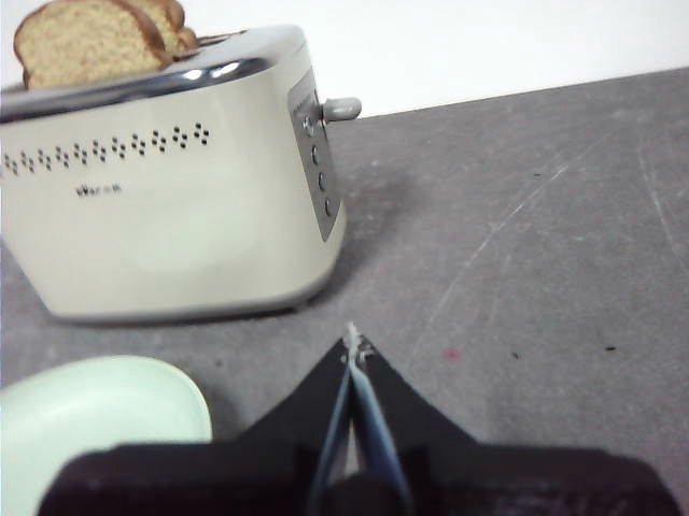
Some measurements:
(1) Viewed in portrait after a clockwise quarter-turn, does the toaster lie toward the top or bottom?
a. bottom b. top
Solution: b
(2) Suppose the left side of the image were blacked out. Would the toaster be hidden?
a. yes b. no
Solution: a
